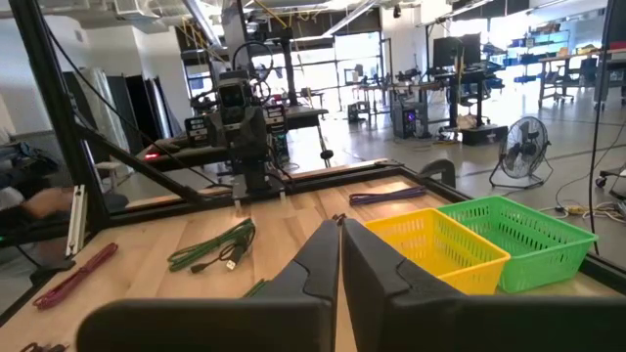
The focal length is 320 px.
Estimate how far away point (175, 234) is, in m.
0.629
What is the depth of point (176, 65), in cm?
446.6
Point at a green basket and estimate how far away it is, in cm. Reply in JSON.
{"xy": [540, 262], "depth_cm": 34.0}
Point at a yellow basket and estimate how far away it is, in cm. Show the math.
Position in the image: (444, 247)
Opposite edges: (393, 217), (498, 280)
Size in pixels = √((498 − 393)² + (280 − 217)²) = 122 px
True size ≈ 15.3 cm
Distance from the camera = focal length × true size / size in pixels = 320 × 15.3 / 122 = 40.1 cm
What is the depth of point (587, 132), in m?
3.827
